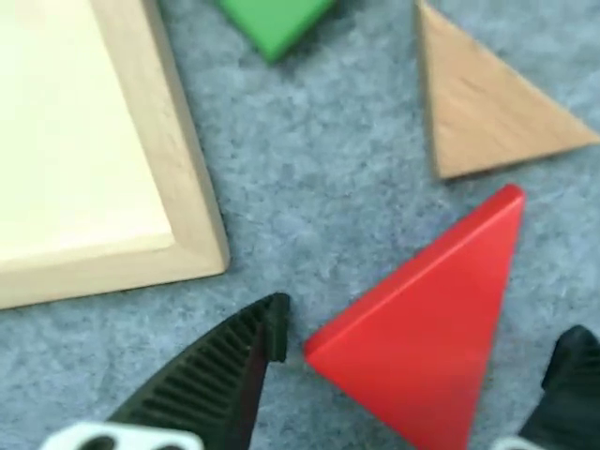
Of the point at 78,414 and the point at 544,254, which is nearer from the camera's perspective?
the point at 544,254

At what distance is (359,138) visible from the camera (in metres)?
0.10

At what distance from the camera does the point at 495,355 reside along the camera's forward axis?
12.5 cm

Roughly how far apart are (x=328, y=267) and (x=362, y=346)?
0.02 m

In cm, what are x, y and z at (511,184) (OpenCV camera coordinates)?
(4.8, -1.0, 10.0)

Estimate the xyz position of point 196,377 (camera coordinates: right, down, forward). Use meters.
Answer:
(-0.024, 0.032, 0.089)

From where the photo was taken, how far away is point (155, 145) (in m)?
0.09

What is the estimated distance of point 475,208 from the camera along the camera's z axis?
0.338 ft

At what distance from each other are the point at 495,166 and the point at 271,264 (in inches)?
2.32

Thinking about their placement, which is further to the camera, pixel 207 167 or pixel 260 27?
pixel 207 167

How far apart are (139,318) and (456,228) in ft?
0.29

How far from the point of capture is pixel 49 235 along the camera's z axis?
10.3 cm

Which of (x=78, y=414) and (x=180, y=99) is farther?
(x=78, y=414)

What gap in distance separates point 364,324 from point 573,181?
61mm

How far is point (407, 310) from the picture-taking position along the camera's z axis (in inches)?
4.18

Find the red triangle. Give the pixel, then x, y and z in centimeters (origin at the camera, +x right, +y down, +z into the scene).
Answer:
(427, 314), at (3.0, 2.2, 10.7)

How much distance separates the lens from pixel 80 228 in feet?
0.34

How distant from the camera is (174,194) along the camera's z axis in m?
0.09
